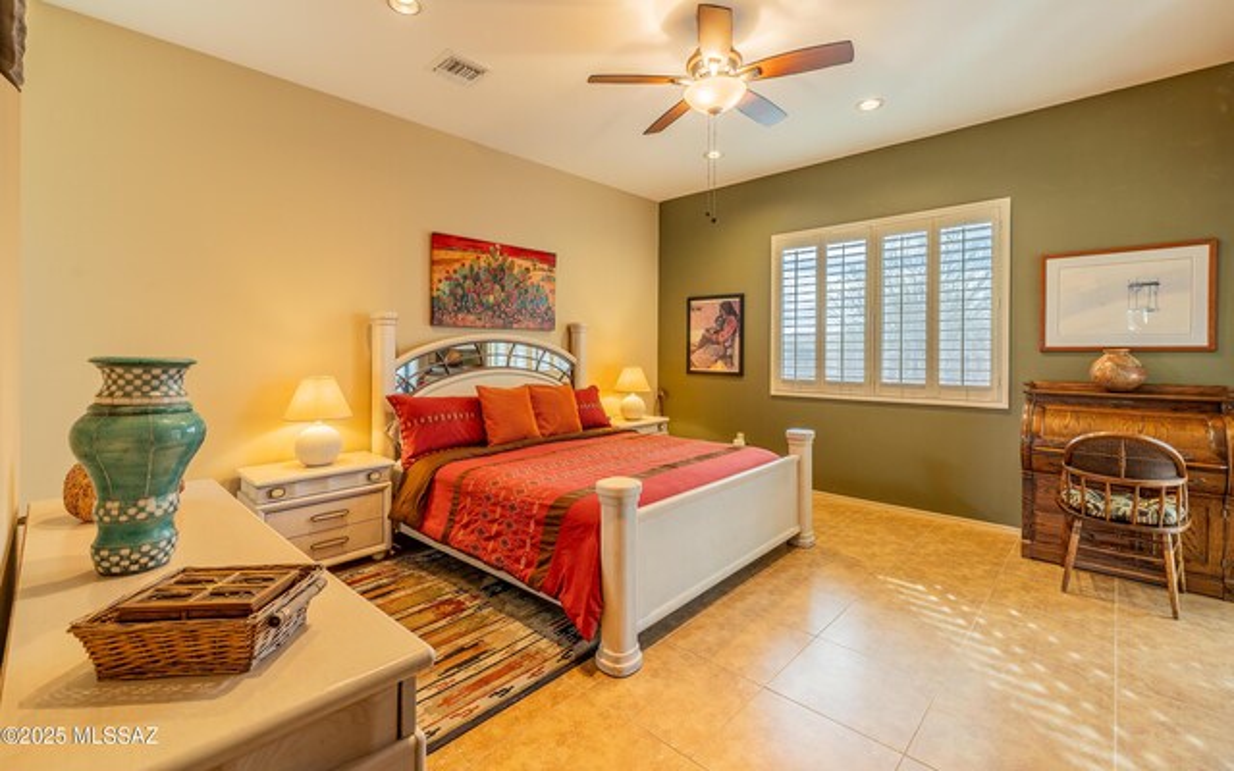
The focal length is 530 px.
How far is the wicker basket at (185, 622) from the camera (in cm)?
73.3
